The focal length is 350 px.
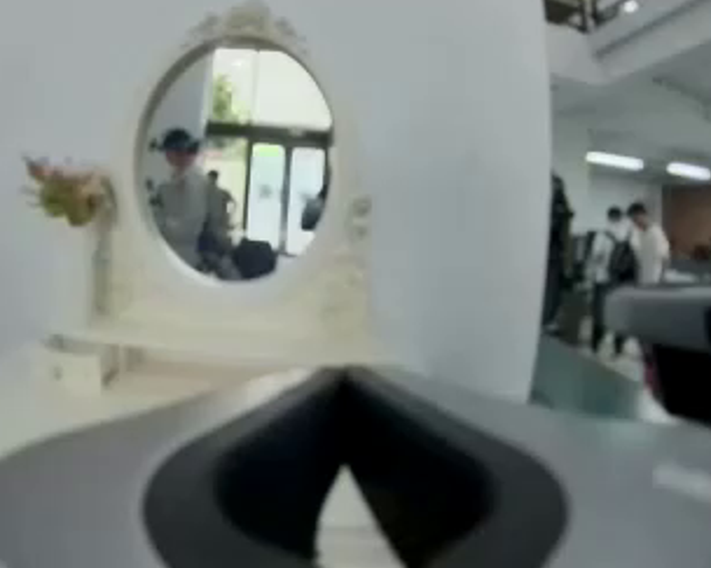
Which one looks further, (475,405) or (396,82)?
(396,82)

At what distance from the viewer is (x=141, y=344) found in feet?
2.092

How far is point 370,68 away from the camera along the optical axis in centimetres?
70.0

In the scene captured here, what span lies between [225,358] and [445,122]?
2.431 feet

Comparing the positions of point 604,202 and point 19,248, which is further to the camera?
point 604,202

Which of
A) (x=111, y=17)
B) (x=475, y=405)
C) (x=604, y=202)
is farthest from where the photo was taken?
(x=604, y=202)

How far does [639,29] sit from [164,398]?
3525mm

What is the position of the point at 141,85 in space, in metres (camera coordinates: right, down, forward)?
(-0.482, -0.423, 0.617)

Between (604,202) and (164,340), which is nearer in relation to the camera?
(164,340)

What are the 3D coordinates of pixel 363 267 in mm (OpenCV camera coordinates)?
(18, -36, 791)

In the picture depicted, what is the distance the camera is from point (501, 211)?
0.851 meters

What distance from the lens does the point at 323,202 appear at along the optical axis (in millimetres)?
793

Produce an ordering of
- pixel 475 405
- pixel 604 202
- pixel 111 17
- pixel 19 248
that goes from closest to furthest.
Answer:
pixel 475 405 → pixel 111 17 → pixel 19 248 → pixel 604 202

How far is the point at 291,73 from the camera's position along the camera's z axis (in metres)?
0.712

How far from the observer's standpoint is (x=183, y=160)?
71.8 centimetres

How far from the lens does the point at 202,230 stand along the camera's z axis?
0.761 m

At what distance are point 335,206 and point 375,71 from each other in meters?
0.332

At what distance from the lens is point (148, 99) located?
62.9 cm

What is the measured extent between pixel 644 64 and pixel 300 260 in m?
3.085

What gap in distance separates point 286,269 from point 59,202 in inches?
19.49

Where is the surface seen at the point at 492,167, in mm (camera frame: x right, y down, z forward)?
(348, -281, 820)

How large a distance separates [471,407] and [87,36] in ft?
3.337

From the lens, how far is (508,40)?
760 mm
